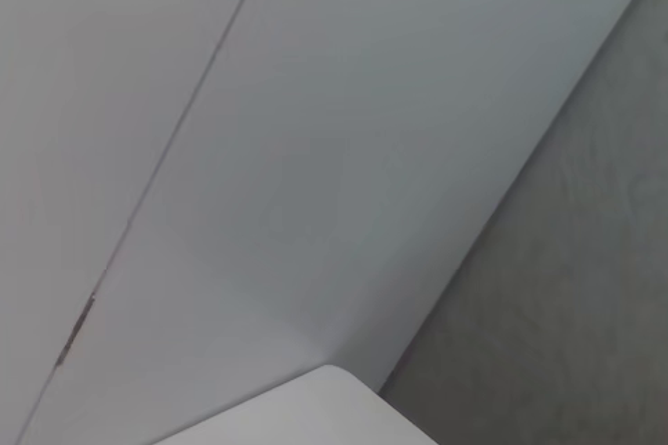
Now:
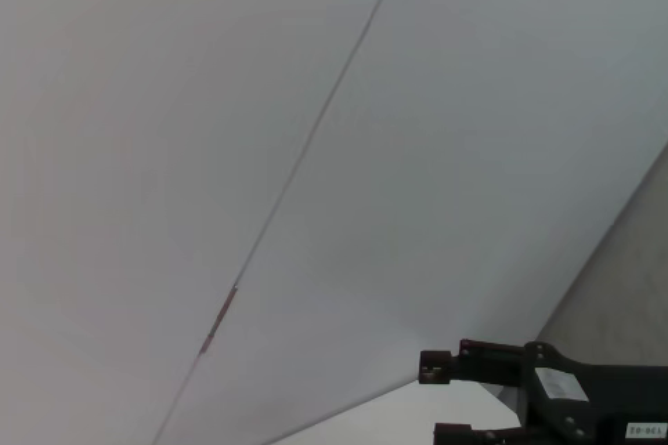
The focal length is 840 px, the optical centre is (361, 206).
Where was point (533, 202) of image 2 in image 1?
[410, 202]
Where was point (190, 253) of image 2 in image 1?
[38, 266]
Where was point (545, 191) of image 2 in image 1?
[422, 191]
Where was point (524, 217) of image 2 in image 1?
[402, 217]
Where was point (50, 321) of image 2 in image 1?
out of view
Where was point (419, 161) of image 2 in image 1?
[288, 166]
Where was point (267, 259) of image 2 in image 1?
[127, 268]
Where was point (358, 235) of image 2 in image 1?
[227, 241]
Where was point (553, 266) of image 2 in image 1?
[435, 261]
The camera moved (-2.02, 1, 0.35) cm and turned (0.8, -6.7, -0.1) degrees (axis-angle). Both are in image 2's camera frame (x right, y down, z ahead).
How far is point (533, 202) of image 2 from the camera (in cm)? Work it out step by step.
Same point in image 1: (410, 202)
Lens distortion: small
With the camera's turn undone = (410, 202) rotated by (-0.8, 6.7, 0.1) degrees = (510, 214)
Disparity in x = 510 - 533 = -23 px
Pixels from centre = 510 - 361 = 149 px
Depth = (focal length * move right - pixels from centre * move ahead) / disparity = (840 * (-2.02) - 149 * 0.35) / (-23) = (-1696.8 - 52.15) / (-23) = -1748.95 / (-23) = 76.0 cm
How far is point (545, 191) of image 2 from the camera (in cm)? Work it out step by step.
Same point in image 1: (422, 191)
Lens distortion: small
With the camera's turn undone = (422, 191) rotated by (-0.8, 6.7, 0.1) degrees = (522, 203)
Disparity in x = 522 - 545 = -23 px
Pixels from centre = 522 - 361 = 161 px
Depth = (focal length * move right - pixels from centre * move ahead) / disparity = (840 * (-2.02) - 161 * 0.35) / (-23) = (-1696.8 - 56.35) / (-23) = -1753.15 / (-23) = 76.2 cm
